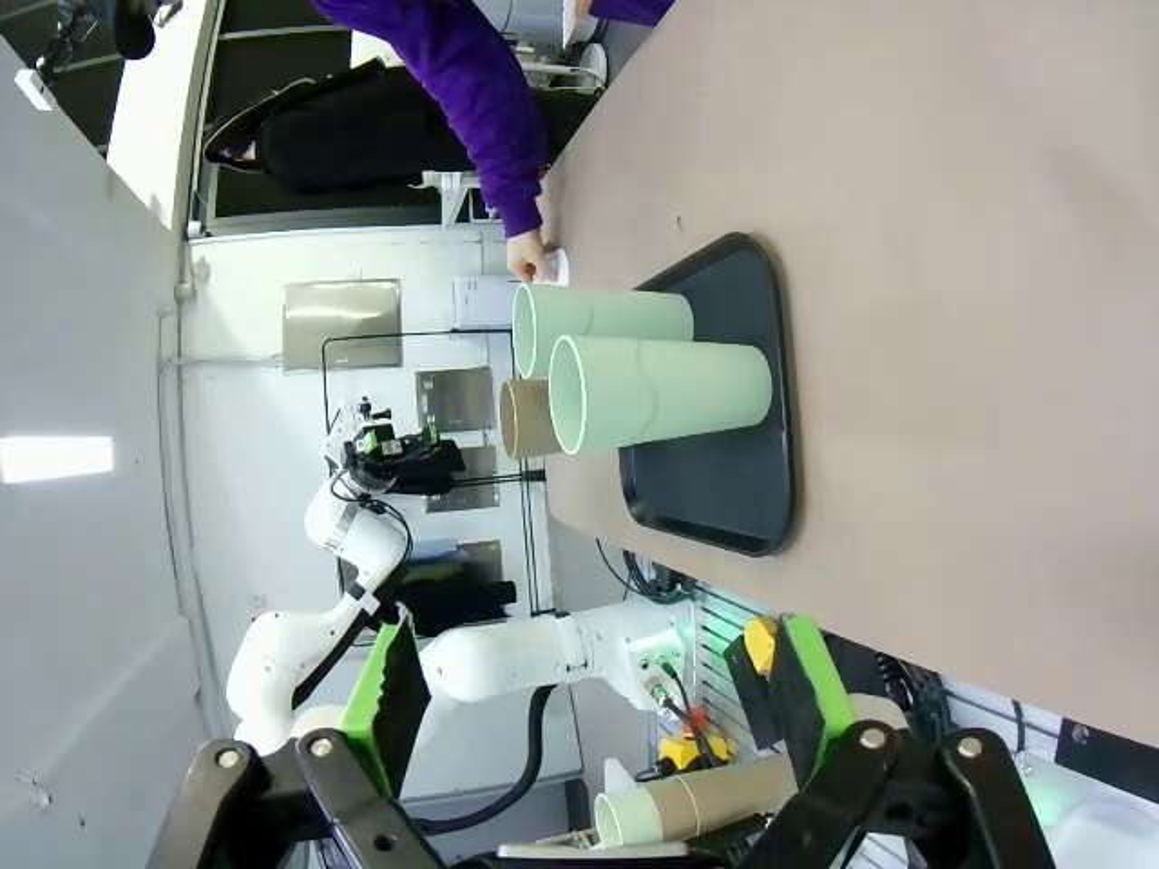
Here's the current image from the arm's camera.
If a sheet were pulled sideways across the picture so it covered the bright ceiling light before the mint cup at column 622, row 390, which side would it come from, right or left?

left

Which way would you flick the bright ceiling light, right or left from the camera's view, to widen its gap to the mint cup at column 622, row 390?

left

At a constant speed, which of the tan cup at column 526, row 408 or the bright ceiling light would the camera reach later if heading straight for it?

the bright ceiling light

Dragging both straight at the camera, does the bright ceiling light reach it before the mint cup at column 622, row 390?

no

